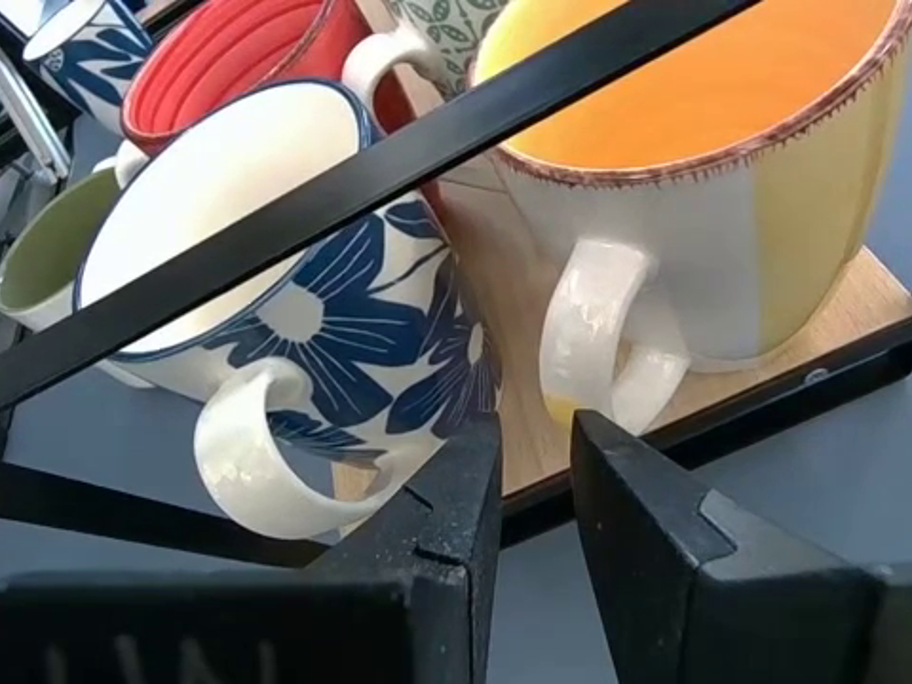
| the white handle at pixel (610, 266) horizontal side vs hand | right |
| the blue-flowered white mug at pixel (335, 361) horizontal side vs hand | left |
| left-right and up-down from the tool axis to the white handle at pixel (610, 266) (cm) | 1.7 right, 2.1 up |
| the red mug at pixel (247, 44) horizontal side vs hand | left |
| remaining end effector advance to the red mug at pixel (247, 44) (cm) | 16.3 |
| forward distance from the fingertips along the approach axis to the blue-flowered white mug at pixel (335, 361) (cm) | 4.2 |
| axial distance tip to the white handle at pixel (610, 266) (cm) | 4.9 |
